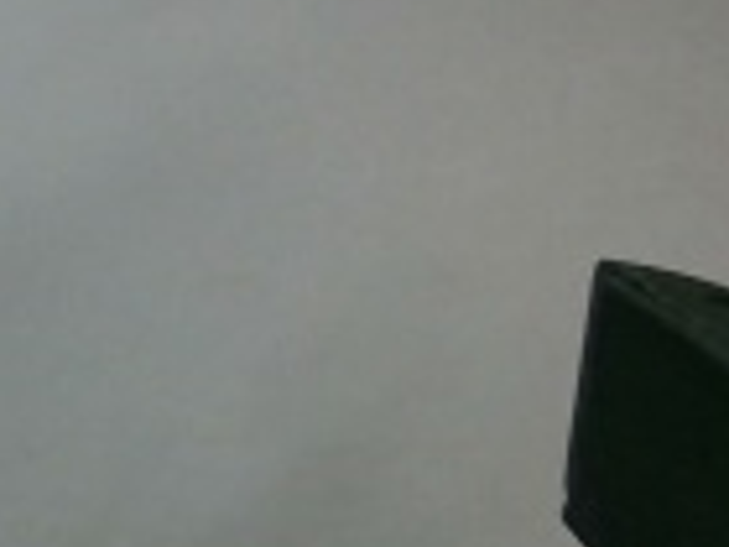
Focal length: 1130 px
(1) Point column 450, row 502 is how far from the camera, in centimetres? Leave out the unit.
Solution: 16.4
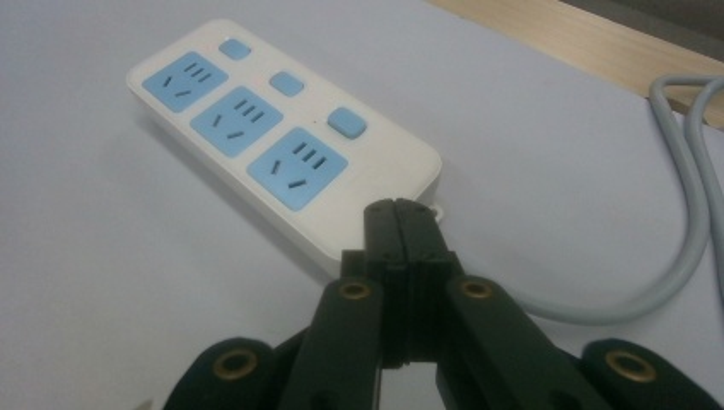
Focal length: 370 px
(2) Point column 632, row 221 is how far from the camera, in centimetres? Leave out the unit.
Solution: 18.5
